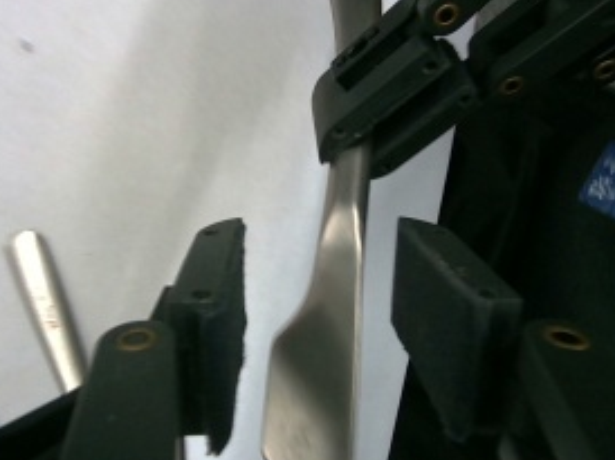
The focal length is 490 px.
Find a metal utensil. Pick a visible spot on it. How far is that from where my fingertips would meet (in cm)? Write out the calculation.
Where the fingertips would meet: pixel (321, 257), depth ~ 11.4 cm
Metal utensil: pixel (37, 274), depth ~ 17.8 cm
Ahead = object depth - fingertip depth = 17.8 - 11.4 = 6.4 cm
Right of the fingertips ~ -9.9 cm
Down from the fingertips ~ 1.1 cm
Distance = sqrt(ahead**2 + right**2 + down**2) = sqrt(6.4**2 + (-9.9)**2 + 1.1**2) = 11.8 cm
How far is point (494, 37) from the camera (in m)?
0.121
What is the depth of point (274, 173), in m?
0.203
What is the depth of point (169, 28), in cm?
20.5
